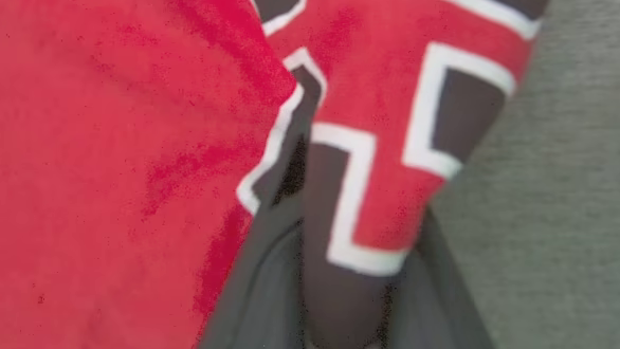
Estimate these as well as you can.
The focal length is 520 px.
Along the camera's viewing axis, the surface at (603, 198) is 132 millimetres out.
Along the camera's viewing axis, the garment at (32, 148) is 153 millimetres out.
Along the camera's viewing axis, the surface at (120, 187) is 145 millimetres out.
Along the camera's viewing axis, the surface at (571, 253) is 135 millimetres out.
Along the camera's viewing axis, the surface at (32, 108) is 150 millimetres out.
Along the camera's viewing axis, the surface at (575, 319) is 137 millimetres out.
